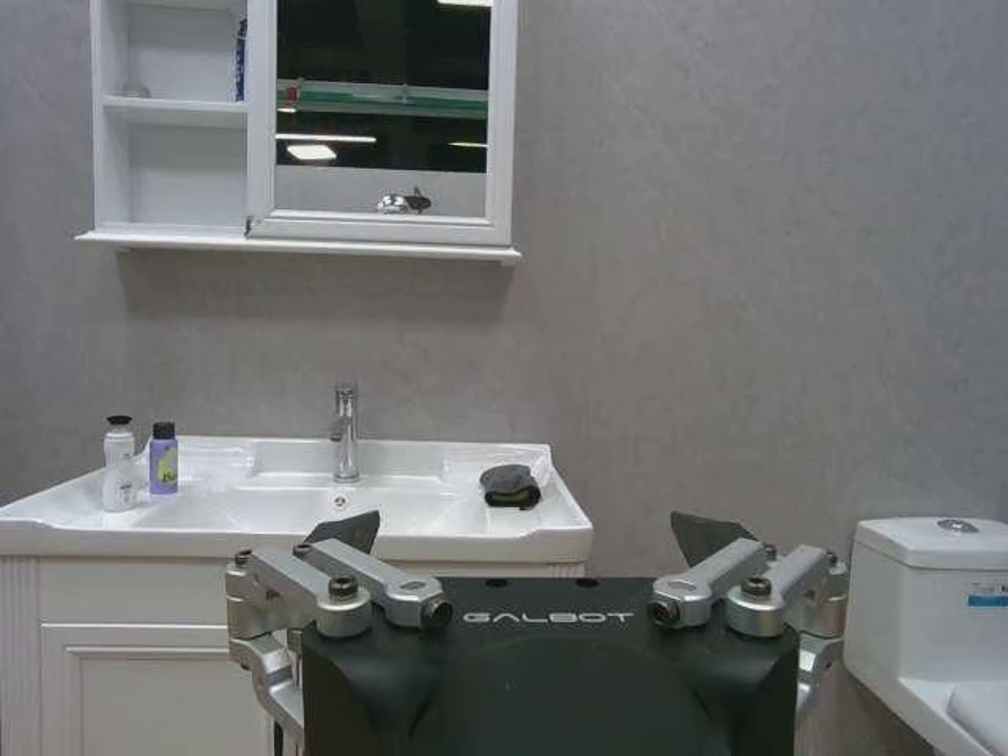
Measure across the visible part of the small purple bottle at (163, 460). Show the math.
Real size: about 12.7 cm
Endpoints: (163, 421), (163, 495)
Size in the image = 495 - 421 = 74 px
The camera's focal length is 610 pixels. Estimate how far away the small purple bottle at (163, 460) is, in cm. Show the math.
Depth = focal length * real size / size in the image = 610 * 12.7 / 74 = 104.7 cm
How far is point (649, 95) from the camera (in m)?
1.208
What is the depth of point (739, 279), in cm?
125.3
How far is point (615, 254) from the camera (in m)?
1.236
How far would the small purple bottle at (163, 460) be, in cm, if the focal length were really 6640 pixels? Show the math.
Depth = focal length * real size / size in the image = 6640 * 12.7 / 74 = 1139.6 cm
